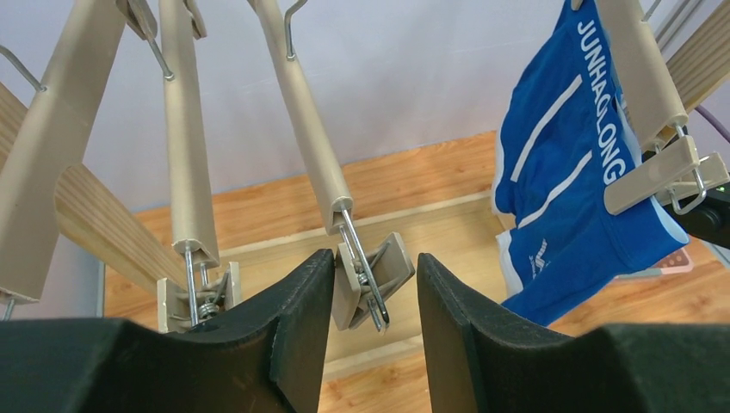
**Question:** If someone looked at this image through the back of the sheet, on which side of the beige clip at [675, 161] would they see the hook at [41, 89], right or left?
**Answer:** right

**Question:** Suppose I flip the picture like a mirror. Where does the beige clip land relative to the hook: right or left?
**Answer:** left

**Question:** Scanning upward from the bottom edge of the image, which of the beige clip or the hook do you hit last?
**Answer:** the hook

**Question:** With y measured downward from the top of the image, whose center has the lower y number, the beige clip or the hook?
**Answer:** the hook

